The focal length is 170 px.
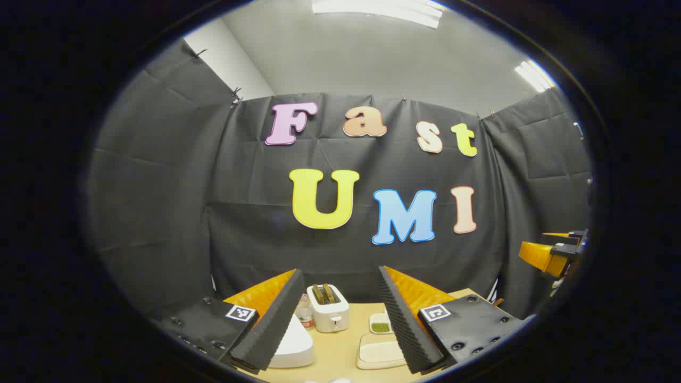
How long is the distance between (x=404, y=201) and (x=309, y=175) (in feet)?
1.718

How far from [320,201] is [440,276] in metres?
0.814

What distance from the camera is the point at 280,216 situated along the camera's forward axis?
83.8 cm

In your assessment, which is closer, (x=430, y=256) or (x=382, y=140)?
(x=430, y=256)

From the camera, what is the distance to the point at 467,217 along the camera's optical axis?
750mm

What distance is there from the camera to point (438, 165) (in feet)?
2.826

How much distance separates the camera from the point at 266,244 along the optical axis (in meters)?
0.810

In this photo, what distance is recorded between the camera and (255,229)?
81.9cm

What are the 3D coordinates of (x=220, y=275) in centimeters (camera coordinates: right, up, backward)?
(-76.7, -59.6, -75.8)

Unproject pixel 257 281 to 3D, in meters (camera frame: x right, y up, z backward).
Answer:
(-0.479, -0.574, -0.774)

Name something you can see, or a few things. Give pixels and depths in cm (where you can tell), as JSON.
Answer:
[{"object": "small bottle", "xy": [304, 314], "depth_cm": 49.2}, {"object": "white rice cooker", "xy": [291, 346]}, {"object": "white toaster", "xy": [329, 308], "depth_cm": 49.1}]

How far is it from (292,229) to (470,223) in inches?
38.53

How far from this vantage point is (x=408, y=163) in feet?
2.870

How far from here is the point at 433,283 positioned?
0.706 meters

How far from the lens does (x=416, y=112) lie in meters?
0.912

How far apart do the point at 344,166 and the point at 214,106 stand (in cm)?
100.0
